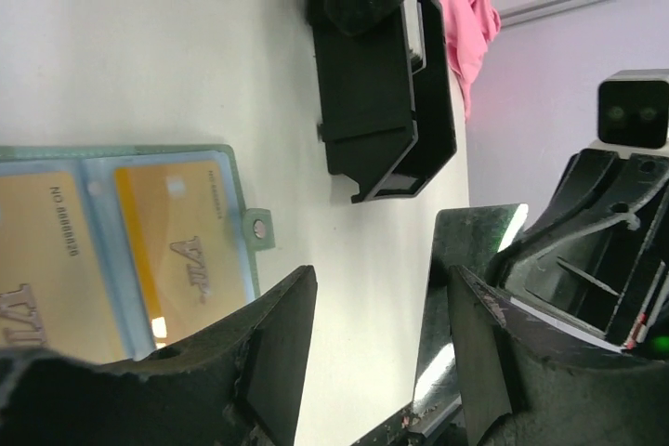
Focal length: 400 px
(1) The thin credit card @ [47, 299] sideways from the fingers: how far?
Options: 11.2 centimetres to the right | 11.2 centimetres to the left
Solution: 11.2 centimetres to the left
